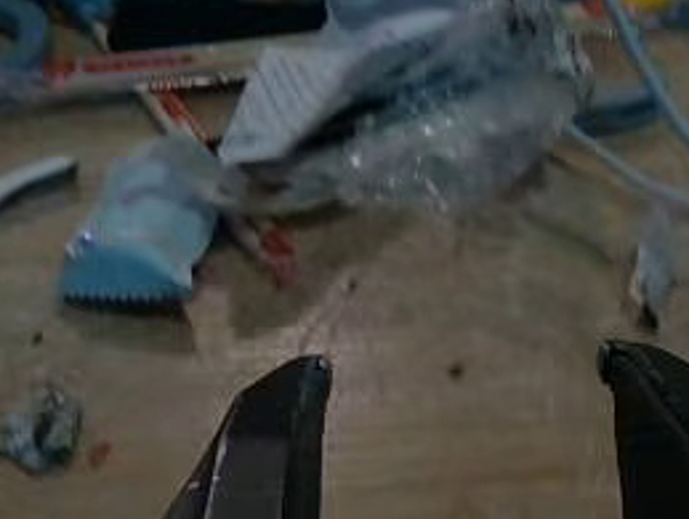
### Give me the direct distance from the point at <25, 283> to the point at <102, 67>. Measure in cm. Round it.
Roughly 10 cm in a straight line.

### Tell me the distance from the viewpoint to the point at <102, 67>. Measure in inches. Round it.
Around 14 in.

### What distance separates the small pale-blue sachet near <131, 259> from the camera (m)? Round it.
0.28 m.

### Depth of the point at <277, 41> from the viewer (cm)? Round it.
It's about 37 cm away.

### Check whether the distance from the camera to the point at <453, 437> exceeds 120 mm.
yes

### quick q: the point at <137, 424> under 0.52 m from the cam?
yes

